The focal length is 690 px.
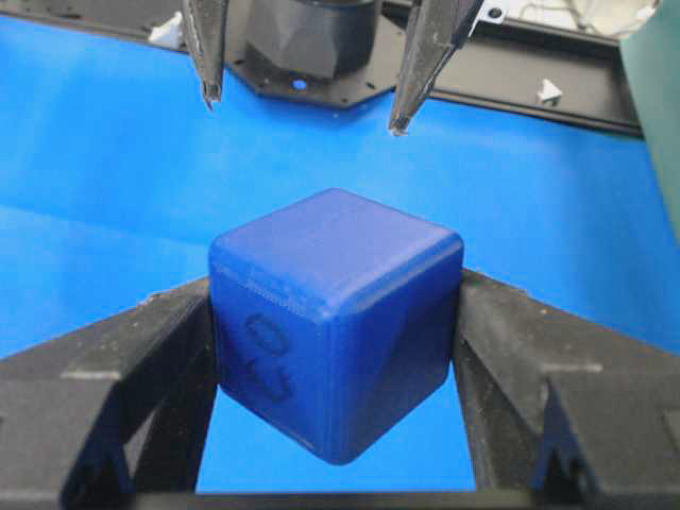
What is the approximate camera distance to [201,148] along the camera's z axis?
1.940 feet

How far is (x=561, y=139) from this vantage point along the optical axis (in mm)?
695

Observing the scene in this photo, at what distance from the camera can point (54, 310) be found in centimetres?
46.3

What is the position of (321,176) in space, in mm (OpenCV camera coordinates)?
(-12, -76, 601)

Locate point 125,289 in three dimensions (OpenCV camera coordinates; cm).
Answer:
(-14.8, 1.8, 48.6)

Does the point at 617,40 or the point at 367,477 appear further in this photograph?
the point at 617,40

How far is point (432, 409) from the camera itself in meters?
0.481

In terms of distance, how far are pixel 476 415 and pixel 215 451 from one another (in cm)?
32.4

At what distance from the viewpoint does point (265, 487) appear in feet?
1.378

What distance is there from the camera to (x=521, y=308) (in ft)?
0.401

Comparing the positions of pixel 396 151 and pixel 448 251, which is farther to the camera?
pixel 396 151

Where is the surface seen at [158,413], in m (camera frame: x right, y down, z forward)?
(-0.032, 0.027, 0.124)

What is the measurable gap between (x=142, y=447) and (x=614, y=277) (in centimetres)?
54.9

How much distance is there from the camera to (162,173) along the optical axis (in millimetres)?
563

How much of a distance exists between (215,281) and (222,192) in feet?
1.441

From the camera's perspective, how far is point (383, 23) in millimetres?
736

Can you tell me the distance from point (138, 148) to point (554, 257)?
0.364m

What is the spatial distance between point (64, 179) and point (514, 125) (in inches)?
16.79

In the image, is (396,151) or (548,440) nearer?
(548,440)

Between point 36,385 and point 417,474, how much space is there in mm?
391

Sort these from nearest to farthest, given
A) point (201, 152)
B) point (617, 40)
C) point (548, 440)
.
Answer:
point (548, 440) < point (201, 152) < point (617, 40)

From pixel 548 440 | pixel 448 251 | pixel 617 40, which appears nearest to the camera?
pixel 548 440

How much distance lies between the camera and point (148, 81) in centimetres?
63.1
